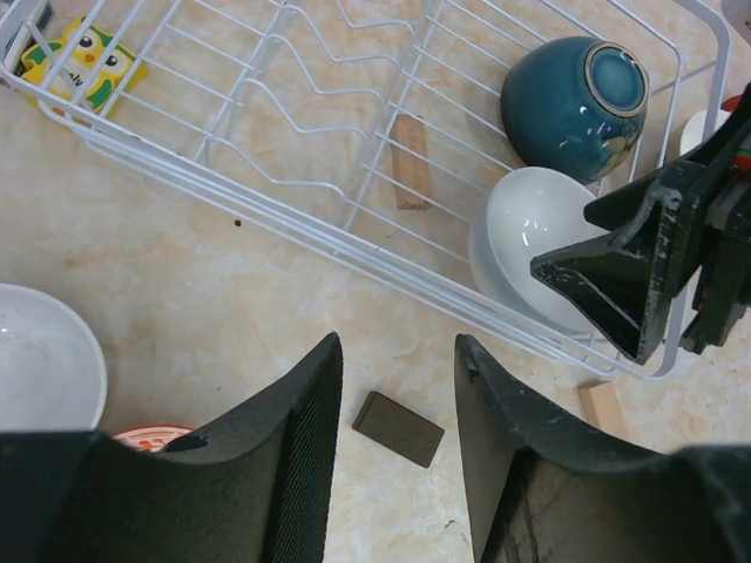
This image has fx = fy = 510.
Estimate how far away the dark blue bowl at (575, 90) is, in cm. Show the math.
True size ≈ 11.0 cm
Edge pixels: (505, 82), (641, 127)
Apparent size = √((641 - 505)² + (127 - 82)²) = 143 px
Distance = focal length · true size / apparent size = 510 · 11.0 / 143 = 39.2 cm
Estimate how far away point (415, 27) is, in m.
0.440
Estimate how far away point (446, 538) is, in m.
0.362
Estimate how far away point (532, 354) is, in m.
0.412
